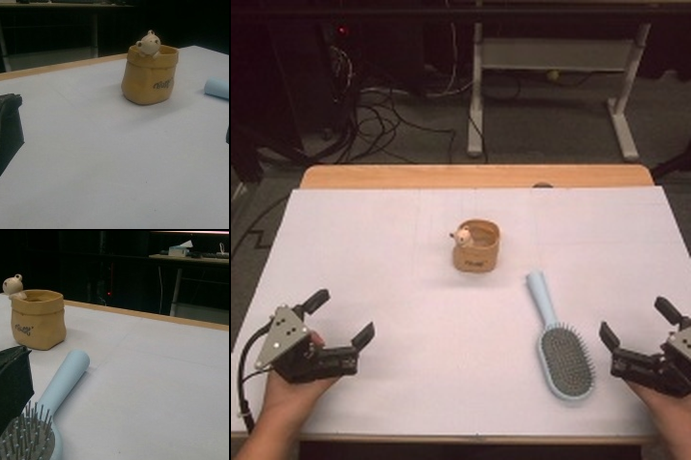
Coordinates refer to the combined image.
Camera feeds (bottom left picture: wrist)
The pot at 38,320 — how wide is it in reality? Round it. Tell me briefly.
Around 8 cm across.
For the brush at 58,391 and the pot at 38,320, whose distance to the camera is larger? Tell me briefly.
That's the pot.
